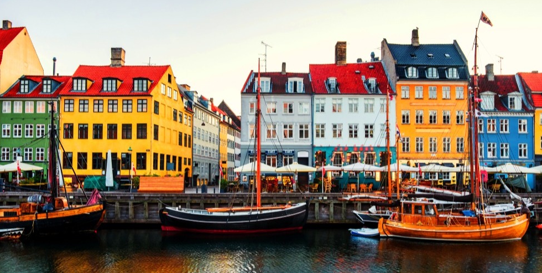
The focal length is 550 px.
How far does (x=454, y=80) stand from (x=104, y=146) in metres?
37.0

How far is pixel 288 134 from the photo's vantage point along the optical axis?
186ft

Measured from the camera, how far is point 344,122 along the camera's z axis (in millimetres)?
56837

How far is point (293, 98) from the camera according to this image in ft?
186

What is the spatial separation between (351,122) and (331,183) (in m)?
11.4

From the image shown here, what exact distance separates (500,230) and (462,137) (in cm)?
2376

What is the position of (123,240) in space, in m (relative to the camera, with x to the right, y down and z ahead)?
(-9.38, 6.62, 34.78)

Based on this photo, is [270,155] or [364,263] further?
[270,155]

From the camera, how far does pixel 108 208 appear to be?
4161cm

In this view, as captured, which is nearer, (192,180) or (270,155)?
(270,155)

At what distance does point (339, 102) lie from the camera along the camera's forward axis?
56.9 metres

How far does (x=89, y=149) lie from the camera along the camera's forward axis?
184ft

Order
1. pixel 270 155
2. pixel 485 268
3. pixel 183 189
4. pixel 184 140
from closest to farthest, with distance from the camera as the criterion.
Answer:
pixel 485 268, pixel 183 189, pixel 270 155, pixel 184 140

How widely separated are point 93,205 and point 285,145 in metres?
23.8

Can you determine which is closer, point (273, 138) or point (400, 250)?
point (400, 250)

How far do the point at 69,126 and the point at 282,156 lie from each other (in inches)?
871

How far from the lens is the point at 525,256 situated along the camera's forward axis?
3024 centimetres

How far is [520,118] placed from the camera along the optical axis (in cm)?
5749

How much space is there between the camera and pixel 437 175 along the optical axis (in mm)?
53890

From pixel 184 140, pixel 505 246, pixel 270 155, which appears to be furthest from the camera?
pixel 184 140

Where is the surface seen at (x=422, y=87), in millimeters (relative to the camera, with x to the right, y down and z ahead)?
(15845, -5098, 57335)

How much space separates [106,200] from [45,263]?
42.1ft

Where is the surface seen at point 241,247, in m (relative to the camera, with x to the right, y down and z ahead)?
(-1.74, 6.62, 32.71)
